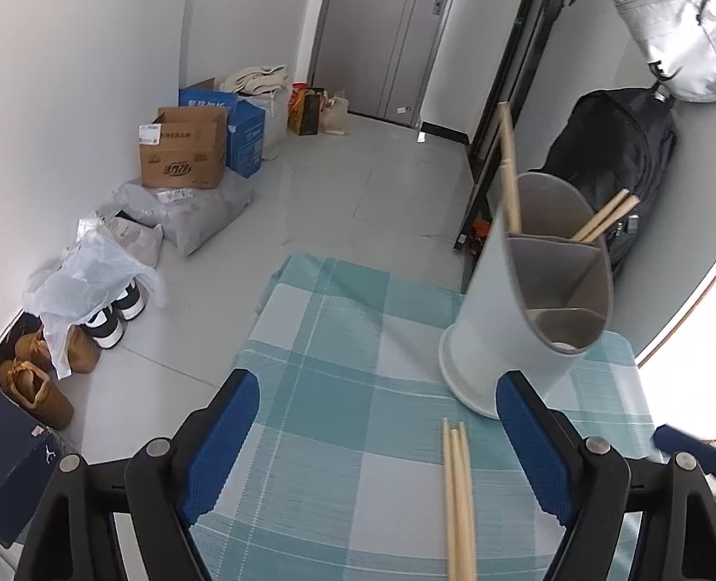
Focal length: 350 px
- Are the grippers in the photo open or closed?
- The grippers are open.
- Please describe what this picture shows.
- The picture shows two black grippers with blue pads above a table covered with a green and white checked cloth, on which stand a white compartmented holder and several thin wooden sticks, with boxes, bags and shoes along the wall of a hallway behind.
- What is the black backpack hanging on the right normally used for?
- Carrying personal belongings
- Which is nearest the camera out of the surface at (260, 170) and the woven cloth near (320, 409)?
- Closer: the woven cloth near (320, 409)
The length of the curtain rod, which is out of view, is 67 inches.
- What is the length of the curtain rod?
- 67 inches
